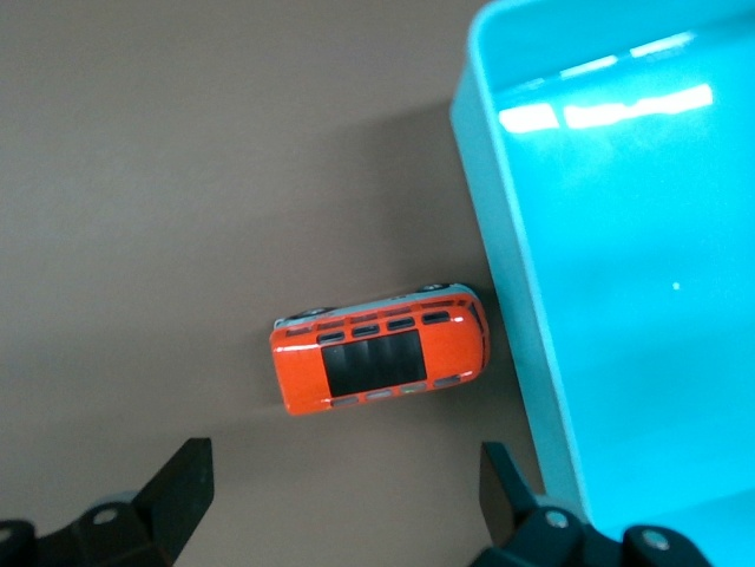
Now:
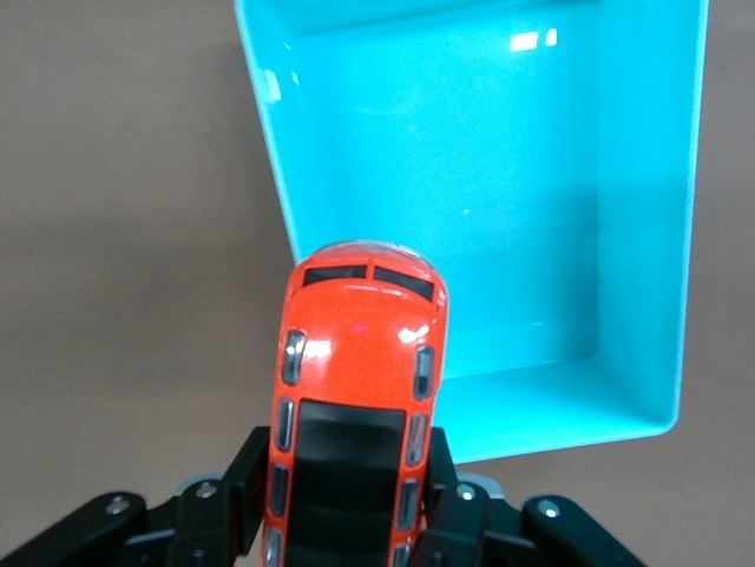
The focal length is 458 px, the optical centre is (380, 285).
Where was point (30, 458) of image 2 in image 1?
out of view
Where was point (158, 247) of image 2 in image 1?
hidden
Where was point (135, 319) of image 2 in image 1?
[253, 480]
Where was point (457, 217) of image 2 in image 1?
[665, 297]
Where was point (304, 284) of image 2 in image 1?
moved
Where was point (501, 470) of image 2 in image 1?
out of view
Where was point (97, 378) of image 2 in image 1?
out of view
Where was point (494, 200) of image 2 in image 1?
[710, 269]
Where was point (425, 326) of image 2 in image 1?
moved
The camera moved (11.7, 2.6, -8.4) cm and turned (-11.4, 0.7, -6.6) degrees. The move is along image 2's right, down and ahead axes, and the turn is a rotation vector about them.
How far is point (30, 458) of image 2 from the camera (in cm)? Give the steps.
In image 1: out of view, so can't triangulate
Estimated depth: about 44.1 cm
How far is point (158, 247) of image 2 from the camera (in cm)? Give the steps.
In image 1: hidden, so can't triangulate
Estimated depth: about 37.5 cm
